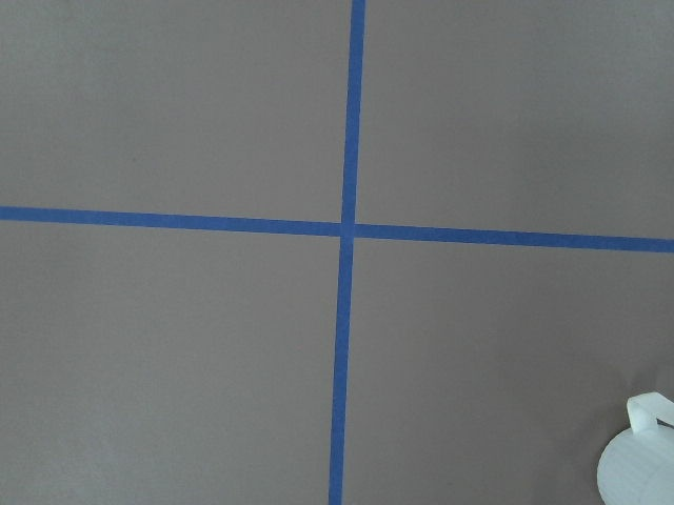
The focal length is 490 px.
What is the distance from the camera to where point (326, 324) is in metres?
0.357

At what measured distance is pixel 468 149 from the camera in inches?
14.00

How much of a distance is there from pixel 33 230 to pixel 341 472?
28.7cm

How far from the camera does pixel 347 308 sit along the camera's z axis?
0.357 meters

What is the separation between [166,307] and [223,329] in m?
0.044

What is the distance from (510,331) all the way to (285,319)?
0.164 meters

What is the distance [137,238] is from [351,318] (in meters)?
0.166

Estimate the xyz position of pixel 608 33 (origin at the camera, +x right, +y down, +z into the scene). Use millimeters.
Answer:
(197, -162, 354)

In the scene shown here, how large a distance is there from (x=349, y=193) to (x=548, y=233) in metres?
0.147

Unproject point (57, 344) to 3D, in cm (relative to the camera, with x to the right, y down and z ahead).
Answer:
(-20.5, 6.5, 35.8)

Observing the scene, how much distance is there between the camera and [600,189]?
35.5cm

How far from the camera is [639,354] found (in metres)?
0.356

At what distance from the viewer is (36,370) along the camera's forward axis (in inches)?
14.10

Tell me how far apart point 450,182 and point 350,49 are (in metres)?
0.120

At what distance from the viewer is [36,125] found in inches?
14.03

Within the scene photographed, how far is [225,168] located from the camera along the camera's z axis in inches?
14.02

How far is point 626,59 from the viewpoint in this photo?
354 mm

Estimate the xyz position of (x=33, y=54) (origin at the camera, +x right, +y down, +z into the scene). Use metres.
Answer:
(-0.222, -0.147, 0.356)
